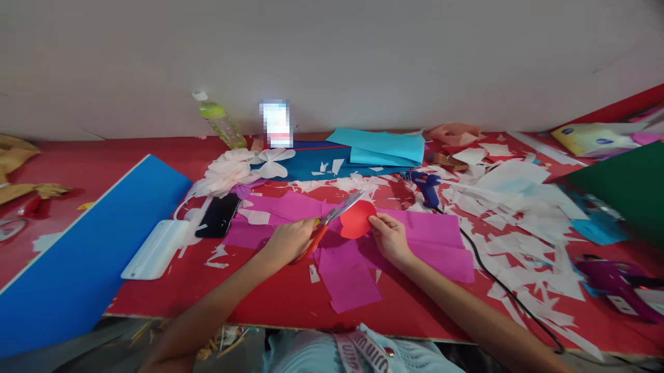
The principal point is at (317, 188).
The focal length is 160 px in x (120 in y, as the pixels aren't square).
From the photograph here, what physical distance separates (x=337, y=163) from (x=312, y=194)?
140mm

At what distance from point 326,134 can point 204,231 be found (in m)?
0.500

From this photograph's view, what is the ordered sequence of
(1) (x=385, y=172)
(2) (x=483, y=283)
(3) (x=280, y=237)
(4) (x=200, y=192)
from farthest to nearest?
(1) (x=385, y=172) → (4) (x=200, y=192) → (2) (x=483, y=283) → (3) (x=280, y=237)

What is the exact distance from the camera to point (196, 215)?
40.7 centimetres

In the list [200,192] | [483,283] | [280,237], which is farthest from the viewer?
[200,192]

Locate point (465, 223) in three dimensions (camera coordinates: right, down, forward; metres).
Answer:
(0.328, 0.103, 0.360)

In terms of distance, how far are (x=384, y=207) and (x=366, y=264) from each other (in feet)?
0.555

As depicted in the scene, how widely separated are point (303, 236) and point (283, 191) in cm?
21.4

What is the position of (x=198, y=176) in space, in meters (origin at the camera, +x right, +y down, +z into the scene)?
(-0.370, -0.052, 0.508)

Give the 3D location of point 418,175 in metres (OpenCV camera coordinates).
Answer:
(0.230, -0.040, 0.366)

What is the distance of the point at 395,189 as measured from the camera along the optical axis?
42.7 centimetres

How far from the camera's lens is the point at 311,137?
53.2 centimetres

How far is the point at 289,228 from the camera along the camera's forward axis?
0.896 ft

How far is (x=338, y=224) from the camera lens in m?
0.309

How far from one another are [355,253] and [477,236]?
265 mm

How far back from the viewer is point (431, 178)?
1.126ft

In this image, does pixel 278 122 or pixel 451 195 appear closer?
pixel 451 195

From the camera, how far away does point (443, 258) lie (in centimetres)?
30.6

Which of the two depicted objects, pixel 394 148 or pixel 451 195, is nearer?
pixel 451 195

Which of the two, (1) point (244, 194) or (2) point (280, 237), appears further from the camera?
(1) point (244, 194)

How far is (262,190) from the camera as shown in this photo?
0.448m

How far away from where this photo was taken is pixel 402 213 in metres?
0.379

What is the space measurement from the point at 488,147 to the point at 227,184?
77.3 cm
